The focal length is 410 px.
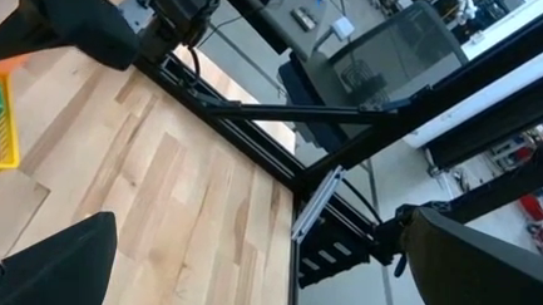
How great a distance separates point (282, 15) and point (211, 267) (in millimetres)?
776

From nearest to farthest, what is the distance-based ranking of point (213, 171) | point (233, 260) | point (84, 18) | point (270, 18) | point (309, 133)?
point (84, 18)
point (233, 260)
point (213, 171)
point (270, 18)
point (309, 133)

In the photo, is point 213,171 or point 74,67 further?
point 213,171

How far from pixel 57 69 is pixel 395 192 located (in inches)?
133.26

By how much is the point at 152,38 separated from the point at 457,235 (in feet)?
1.974

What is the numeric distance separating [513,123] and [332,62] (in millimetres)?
2488

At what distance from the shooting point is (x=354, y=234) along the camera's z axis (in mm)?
830

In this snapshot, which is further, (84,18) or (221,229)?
(221,229)

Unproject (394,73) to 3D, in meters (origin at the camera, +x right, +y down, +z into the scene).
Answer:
(0.604, -0.394, 2.113)

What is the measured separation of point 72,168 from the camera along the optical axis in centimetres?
44.1

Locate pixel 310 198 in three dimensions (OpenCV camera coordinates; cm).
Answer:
(6.8, 8.5, 75.9)

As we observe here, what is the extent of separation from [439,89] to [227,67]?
2.190 meters

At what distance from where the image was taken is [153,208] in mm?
501

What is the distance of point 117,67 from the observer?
10.65 inches

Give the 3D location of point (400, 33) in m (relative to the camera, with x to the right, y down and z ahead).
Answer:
(0.637, -0.596, 2.122)

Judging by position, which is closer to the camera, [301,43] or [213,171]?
[213,171]

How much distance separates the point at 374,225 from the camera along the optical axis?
89.6cm

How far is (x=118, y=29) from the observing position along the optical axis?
0.256 m

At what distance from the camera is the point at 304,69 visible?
1.968 m

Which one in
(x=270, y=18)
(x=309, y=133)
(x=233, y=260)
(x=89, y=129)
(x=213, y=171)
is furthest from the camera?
(x=309, y=133)

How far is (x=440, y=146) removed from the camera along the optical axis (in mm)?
4377

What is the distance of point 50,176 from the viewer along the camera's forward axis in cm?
41.5
